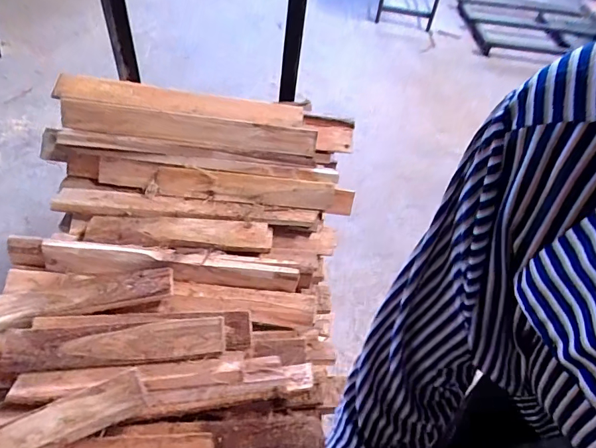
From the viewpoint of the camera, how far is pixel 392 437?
367 mm

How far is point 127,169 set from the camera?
0.796 metres

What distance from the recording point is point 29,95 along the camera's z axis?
2272mm

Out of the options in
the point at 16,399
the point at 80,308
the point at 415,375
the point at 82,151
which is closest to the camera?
the point at 415,375

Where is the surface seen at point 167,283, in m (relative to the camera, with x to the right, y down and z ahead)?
(-0.207, 0.094, 0.646)

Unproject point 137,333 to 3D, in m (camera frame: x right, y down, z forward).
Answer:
(-0.229, 0.156, 0.582)

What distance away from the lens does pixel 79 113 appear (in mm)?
790

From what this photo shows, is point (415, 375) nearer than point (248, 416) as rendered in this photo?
Yes

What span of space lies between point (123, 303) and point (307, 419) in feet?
1.071

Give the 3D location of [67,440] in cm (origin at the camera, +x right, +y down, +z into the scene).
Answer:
(-28.6, 26.8, 50.6)

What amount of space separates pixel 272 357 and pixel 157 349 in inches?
6.64

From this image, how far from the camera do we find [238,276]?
27.73 inches

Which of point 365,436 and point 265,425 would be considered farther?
point 265,425

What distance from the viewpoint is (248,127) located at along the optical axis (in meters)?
0.830

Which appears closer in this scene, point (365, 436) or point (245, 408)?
point (365, 436)

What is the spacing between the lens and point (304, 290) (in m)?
0.785

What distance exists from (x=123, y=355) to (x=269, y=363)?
0.681 ft

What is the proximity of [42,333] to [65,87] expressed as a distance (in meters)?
0.497

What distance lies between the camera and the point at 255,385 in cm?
57.8

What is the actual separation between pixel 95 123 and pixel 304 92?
4.967 ft

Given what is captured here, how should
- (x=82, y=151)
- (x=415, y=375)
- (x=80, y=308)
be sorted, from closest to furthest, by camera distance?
(x=415, y=375) < (x=80, y=308) < (x=82, y=151)

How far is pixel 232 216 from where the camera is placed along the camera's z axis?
76.3 centimetres

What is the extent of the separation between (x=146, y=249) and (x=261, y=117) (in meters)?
0.354
